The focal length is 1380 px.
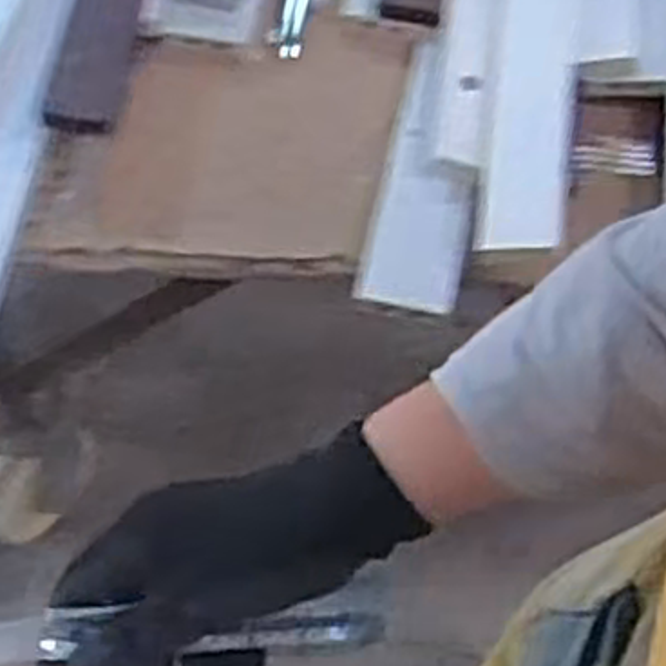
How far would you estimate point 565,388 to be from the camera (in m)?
0.49

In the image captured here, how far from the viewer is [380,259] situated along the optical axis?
2.947ft

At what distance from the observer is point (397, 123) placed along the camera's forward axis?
95.1cm

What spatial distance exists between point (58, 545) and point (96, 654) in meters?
0.95

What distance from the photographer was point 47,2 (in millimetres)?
948

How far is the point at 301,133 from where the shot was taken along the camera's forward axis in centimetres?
97.1

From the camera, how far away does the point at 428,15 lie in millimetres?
987

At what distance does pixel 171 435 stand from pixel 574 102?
0.69m

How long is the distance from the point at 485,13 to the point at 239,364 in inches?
23.41

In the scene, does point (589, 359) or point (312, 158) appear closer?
point (589, 359)

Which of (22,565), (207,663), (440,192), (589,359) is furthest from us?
(22,565)

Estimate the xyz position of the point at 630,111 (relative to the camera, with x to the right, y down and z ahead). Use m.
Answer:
(0.203, -0.151, 0.949)

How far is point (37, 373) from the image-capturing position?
1202 millimetres

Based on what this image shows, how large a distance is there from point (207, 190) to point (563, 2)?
275 millimetres

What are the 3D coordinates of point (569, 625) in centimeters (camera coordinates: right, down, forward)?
(11.3, 14.0, 65.2)

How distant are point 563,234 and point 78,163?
0.33 m

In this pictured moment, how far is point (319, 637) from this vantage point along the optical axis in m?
0.57

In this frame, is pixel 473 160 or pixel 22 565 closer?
pixel 473 160

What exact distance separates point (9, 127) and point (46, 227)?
0.07 meters

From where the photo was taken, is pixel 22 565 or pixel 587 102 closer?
pixel 587 102

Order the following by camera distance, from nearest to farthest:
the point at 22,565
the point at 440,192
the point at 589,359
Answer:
the point at 589,359, the point at 440,192, the point at 22,565

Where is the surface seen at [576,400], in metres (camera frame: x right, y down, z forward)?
(0.087, 0.024, 0.491)

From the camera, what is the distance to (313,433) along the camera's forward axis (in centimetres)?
149.1
